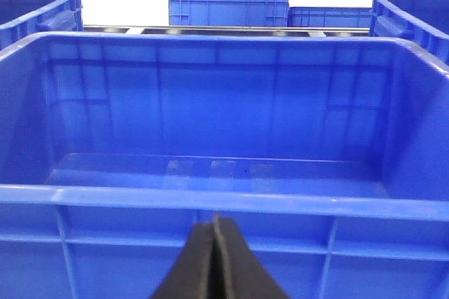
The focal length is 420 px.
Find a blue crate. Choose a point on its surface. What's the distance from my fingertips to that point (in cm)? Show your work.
Where the fingertips would meet: at (216, 252), depth: about 11.7 cm
Blue crate: at (189, 8), depth: about 151.5 cm
Forward = object depth - fingertip depth = 151.5 - 11.7 = 139.8 cm
Right of the fingertips: about -6.0 cm
Down from the fingertips: about -49.6 cm
Total distance = sqrt(forward^2 + right^2 + down^2) = sqrt(139.8^2 + (-6.0)^2 + (-49.6)^2) = 148.5 cm
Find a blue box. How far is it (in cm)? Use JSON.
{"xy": [439, 10], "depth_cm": 75.9}
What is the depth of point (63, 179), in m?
0.509
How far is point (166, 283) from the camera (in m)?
0.083
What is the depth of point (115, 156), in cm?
55.3
